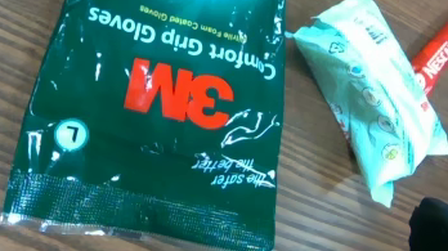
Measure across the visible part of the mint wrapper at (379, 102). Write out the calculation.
Physical size ≈ 11.2 cm
Edge pixels: (330, 8), (415, 171)
Size in pixels = √((415 - 330)² + (171 - 8)²) = 184 px
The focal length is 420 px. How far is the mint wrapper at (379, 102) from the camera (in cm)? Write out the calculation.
Depth = focal length × physical size / size in pixels = 420 × 11.2 / 184 = 25.6 cm
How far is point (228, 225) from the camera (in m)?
0.220
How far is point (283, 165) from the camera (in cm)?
25.8
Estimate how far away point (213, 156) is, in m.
0.223
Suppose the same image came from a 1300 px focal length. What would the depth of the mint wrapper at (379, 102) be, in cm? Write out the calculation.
Depth = focal length × physical size / size in pixels = 1300 × 11.2 / 184 = 79.1 cm
